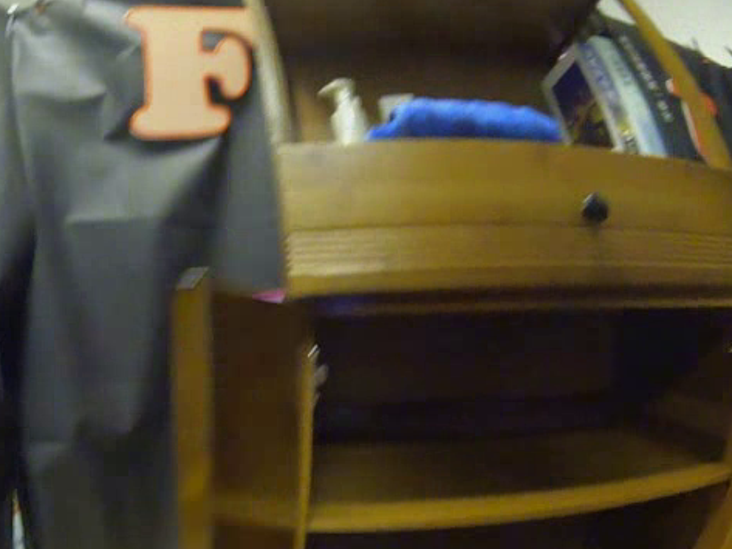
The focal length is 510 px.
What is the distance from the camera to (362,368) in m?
0.734

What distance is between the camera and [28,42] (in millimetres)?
685

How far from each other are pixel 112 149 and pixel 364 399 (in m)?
0.613

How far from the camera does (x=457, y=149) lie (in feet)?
1.381

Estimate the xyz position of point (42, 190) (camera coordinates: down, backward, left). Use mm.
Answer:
(-160, -613, 461)

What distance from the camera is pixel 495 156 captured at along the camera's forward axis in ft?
1.381

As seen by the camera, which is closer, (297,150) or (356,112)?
(297,150)

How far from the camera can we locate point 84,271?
626mm

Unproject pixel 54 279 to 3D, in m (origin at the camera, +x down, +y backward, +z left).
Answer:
(-0.003, -0.589, 0.426)

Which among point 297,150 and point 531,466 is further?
point 531,466

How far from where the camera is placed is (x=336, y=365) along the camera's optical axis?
28.73 inches

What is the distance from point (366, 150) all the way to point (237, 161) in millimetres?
451

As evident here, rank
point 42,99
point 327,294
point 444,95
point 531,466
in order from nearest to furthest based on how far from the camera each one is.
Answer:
point 327,294, point 531,466, point 42,99, point 444,95

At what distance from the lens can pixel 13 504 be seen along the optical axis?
47.0cm

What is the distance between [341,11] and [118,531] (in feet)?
3.342

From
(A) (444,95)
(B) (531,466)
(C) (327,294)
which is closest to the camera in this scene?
(C) (327,294)

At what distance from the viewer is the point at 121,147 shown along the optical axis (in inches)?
28.94

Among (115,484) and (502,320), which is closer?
(115,484)

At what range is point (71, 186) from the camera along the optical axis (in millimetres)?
652

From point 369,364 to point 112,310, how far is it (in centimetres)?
39.2

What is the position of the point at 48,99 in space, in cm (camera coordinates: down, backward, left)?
(-36.5, -66.9, 48.9)

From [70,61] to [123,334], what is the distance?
0.595 metres

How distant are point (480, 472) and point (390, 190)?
0.362m
